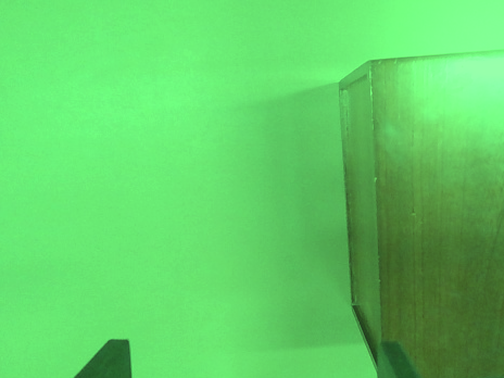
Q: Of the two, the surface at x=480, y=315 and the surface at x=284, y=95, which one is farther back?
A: the surface at x=284, y=95
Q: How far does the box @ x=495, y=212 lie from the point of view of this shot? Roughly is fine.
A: 40 cm
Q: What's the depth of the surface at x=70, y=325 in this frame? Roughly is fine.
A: 69 cm
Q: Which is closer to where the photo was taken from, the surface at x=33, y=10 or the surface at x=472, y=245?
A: the surface at x=472, y=245
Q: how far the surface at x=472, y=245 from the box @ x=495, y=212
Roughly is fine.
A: 4 cm
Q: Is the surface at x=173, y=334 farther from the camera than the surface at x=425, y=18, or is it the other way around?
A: the surface at x=173, y=334
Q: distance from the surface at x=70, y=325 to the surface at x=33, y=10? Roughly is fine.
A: 48 cm
